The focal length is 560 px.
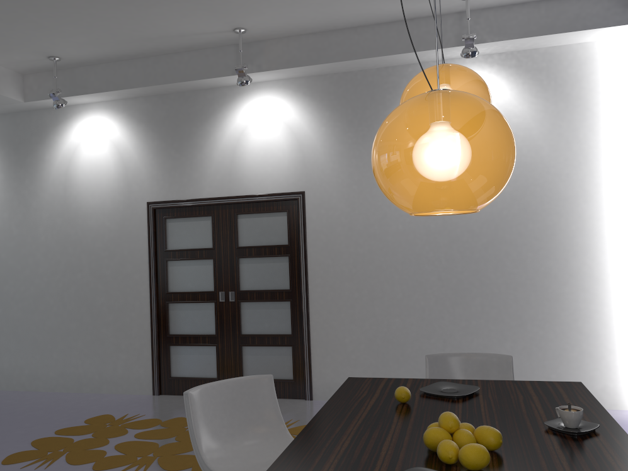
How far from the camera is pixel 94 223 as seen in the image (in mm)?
6155

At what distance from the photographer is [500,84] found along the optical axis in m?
5.09

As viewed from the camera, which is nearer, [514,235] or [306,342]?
[514,235]

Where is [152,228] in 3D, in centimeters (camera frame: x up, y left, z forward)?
(8, 173, 596)

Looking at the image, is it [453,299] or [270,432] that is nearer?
[270,432]

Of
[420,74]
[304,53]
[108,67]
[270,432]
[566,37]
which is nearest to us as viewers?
[420,74]

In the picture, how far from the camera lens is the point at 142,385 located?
19.6 ft

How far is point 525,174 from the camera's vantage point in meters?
5.02

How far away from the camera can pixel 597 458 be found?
170cm

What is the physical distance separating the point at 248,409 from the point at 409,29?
3.68 metres

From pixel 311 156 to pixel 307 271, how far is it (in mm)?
1135

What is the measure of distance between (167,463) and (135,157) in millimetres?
3357

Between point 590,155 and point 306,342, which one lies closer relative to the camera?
point 590,155

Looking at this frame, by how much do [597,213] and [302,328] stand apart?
2891 millimetres

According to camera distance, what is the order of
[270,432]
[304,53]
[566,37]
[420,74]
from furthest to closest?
[304,53] > [566,37] > [270,432] > [420,74]

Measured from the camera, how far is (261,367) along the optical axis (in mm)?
5659

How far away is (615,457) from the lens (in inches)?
66.9

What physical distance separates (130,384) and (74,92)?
317cm

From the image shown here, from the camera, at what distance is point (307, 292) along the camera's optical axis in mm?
5506

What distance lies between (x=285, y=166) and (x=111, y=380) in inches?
118

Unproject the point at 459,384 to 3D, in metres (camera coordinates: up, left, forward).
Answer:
(-0.70, -0.68, 2.62)

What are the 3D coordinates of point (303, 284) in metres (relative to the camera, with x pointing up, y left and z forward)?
(-0.49, 0.10, 5.51)

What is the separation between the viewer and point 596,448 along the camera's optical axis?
1.78 meters
